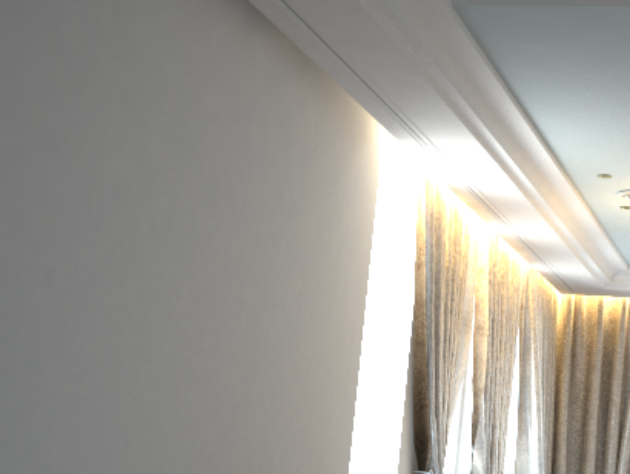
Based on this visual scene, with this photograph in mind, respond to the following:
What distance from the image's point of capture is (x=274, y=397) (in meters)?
9.38

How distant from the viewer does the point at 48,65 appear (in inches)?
260

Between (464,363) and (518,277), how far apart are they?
106 inches

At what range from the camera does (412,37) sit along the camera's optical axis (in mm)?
8654

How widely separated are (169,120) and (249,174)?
1167mm

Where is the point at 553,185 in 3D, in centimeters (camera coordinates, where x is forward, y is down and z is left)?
(1289, -49, -228)

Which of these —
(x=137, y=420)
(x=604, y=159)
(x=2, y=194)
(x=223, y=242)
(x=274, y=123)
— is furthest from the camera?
(x=604, y=159)

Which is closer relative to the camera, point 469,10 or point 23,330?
point 23,330

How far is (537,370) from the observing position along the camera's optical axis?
16741 mm

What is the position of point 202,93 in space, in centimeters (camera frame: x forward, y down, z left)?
(815, -84, 65)

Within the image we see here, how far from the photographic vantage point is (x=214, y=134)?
8332 millimetres

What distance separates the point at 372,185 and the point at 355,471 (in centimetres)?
280

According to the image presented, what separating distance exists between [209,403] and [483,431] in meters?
6.77

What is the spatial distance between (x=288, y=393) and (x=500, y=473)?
6054mm

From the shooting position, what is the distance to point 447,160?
454 inches

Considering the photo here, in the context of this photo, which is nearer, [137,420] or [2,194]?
[2,194]

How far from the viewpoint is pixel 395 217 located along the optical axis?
1269 cm

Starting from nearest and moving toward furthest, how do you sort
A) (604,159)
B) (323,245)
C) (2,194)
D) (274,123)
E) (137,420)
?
(2,194) < (137,420) < (274,123) < (323,245) < (604,159)

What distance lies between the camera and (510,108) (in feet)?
34.5

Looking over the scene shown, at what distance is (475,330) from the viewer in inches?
576

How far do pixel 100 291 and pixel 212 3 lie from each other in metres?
2.05

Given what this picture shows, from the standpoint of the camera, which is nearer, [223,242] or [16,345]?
[16,345]

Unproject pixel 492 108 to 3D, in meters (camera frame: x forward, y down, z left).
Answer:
(10.49, -0.99, -1.37)
